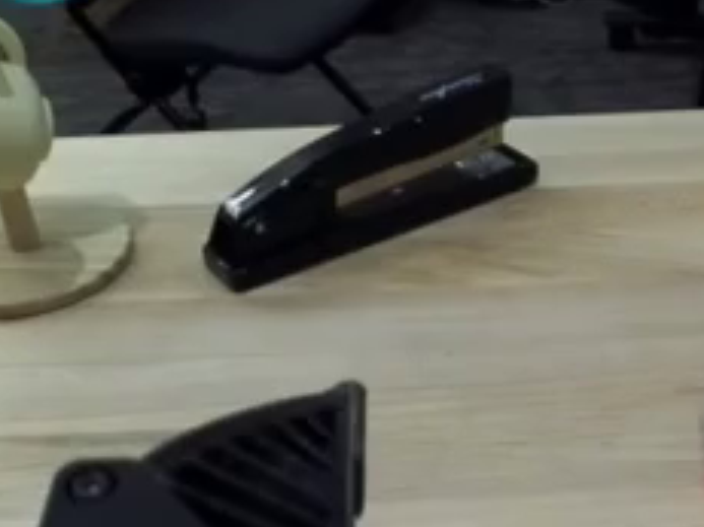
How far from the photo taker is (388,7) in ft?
10.65

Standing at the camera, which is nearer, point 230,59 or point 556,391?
point 556,391

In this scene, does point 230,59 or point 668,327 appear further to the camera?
point 230,59

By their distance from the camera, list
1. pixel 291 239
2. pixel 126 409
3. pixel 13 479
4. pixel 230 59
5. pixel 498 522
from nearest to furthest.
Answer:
pixel 498 522 < pixel 13 479 < pixel 126 409 < pixel 291 239 < pixel 230 59

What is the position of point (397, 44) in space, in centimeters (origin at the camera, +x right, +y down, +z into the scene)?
(12.9, -61.1, 313.3)

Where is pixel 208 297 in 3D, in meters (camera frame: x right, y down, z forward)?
(-0.068, 0.016, 0.527)

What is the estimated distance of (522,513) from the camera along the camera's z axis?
1.313ft

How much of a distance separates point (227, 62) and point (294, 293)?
5.050 feet

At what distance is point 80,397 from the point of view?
470 mm

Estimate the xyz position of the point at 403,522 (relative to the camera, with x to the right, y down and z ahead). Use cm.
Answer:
(1.9, 9.4, 39.8)

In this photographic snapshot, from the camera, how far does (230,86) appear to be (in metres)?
2.83

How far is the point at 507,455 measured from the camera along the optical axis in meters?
0.42

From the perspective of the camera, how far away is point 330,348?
0.49m

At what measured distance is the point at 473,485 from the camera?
16.22 inches

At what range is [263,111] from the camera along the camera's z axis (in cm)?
271.6

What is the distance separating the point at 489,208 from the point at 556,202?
0.04 metres

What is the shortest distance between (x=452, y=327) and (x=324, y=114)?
2230mm

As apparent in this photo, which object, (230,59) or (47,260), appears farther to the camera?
(230,59)

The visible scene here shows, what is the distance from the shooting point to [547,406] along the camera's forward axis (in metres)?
0.45

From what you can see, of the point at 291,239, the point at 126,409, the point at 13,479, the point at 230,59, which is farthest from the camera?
the point at 230,59

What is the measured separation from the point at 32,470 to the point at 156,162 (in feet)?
0.83

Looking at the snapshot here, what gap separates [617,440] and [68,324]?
253 mm

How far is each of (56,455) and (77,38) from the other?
306.6cm
